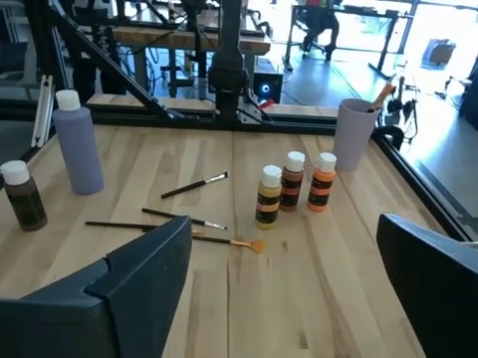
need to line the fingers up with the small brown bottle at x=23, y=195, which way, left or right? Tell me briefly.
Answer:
Confirmed: left.
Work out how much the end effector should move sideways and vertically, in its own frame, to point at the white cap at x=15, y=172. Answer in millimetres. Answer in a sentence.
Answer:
The gripper should go 323 mm to the left and 83 mm down.
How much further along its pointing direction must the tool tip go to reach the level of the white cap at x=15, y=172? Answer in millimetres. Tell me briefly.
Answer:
It's 283 mm.
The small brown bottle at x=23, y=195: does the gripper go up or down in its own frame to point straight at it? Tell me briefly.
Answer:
It's down.
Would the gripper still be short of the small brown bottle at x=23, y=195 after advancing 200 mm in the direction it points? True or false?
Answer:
true
